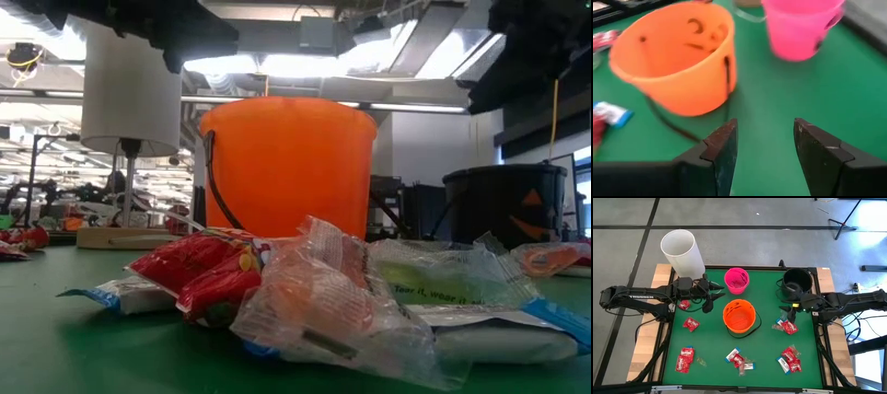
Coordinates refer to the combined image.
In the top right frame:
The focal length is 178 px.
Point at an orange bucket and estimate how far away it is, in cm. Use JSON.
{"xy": [677, 65], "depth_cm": 37.3}
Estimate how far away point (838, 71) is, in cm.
35.7
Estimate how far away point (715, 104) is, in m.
0.319
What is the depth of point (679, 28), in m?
0.330
